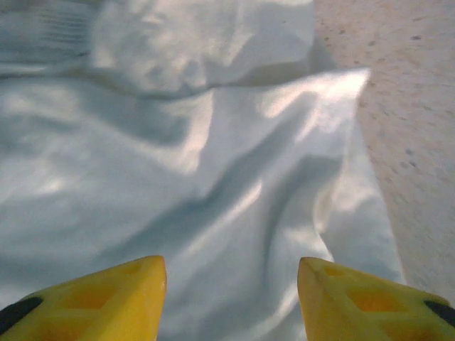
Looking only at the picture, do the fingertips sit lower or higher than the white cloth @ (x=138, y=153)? The fingertips are lower in the picture.
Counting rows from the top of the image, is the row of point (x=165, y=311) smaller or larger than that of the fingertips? The row number is larger for point (x=165, y=311).
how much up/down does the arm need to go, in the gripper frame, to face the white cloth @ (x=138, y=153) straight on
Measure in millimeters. To line the gripper up with the white cloth in its own frame, it must move 12 mm up.
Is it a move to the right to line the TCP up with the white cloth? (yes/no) No
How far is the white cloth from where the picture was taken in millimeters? The camera is separated from the white cloth by 153 mm.
